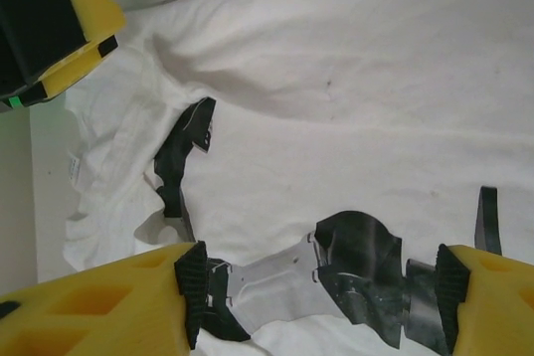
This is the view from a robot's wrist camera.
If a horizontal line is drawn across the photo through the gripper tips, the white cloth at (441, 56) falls above it.
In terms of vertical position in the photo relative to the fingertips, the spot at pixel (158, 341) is further down.
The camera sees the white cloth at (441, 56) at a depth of 161 millimeters.
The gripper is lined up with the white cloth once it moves 49 millimeters to the right and 25 millimeters up.
